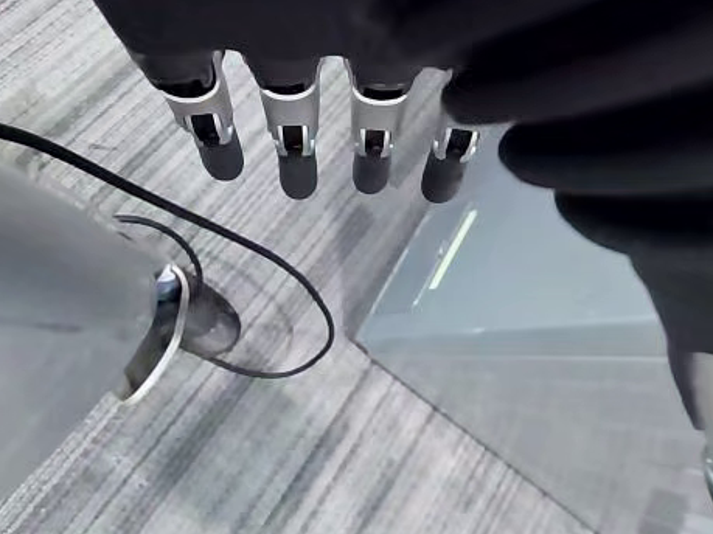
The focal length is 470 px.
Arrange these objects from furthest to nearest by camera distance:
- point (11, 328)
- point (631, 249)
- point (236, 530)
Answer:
point (236, 530) > point (11, 328) > point (631, 249)

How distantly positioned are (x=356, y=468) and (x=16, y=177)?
47.5 cm

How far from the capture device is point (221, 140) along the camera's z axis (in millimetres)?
158

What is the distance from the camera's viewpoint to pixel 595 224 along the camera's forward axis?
0.207 feet

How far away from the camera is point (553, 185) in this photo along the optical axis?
0.064 metres

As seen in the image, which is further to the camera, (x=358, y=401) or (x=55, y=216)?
(x=358, y=401)

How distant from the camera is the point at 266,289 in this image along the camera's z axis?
53.0 centimetres

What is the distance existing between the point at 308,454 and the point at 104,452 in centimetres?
19.6

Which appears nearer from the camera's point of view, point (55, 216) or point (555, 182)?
point (555, 182)

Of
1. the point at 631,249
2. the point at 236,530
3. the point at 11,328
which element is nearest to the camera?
the point at 631,249

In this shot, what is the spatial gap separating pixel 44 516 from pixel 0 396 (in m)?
0.398

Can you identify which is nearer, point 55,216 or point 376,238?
point 55,216

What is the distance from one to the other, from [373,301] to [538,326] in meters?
0.314

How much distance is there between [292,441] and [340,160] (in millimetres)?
333

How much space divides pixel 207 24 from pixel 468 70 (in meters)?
0.043

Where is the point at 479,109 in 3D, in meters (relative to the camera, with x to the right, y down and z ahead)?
(0.017, -0.021, 0.061)

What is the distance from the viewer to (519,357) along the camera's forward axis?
12.18 inches

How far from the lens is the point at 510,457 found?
0.561 meters

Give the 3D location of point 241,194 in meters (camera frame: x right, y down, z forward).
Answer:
(-0.131, -0.082, 0.538)

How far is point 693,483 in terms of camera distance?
32.0cm

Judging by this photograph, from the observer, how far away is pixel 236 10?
0.070 m

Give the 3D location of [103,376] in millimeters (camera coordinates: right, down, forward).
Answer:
(-104, 45, 200)

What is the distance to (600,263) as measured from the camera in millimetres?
251
